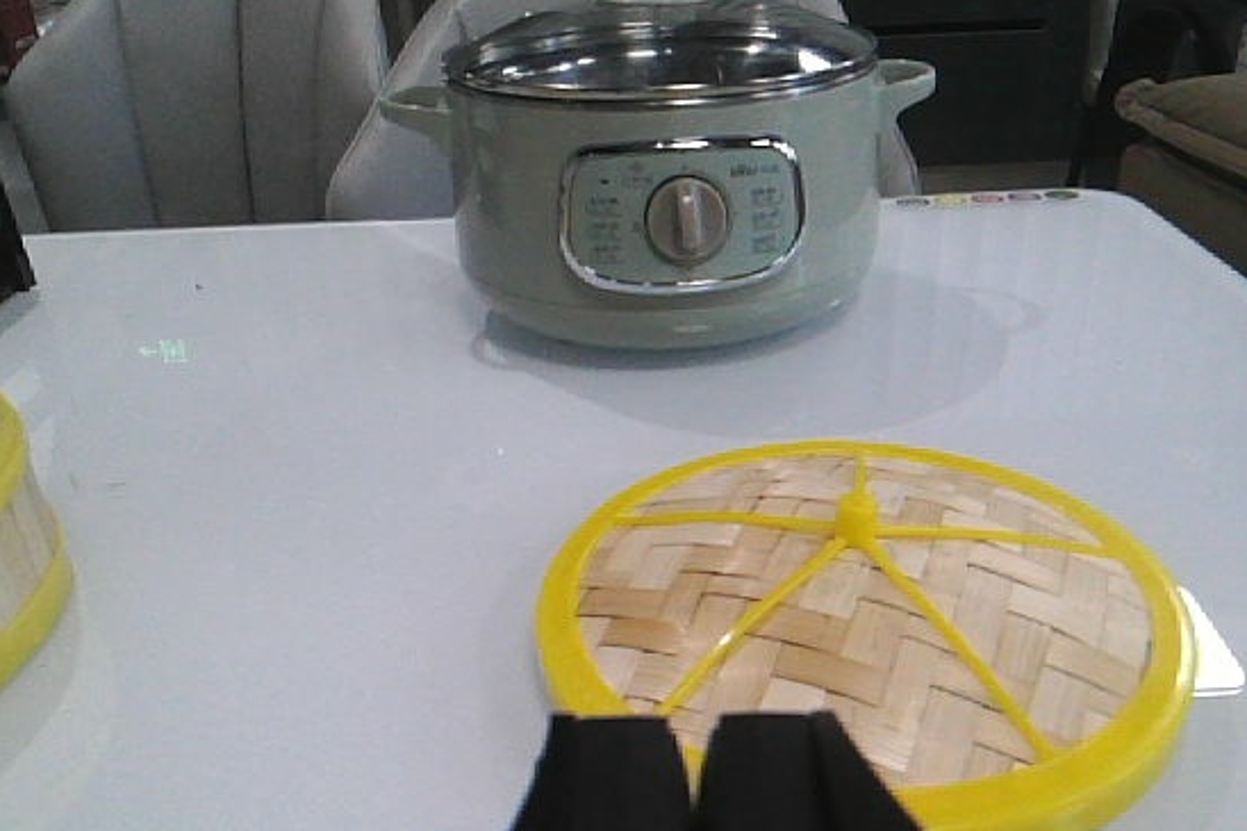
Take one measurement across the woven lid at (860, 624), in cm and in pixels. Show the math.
Real span ≈ 21.5 cm
Edges: (578, 529), (1179, 733)
Span in the image = √((1179 − 578)² + (733 − 529)²) = 635 px
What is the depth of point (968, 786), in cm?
30.6
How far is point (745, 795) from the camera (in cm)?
9.9
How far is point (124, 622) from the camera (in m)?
0.419
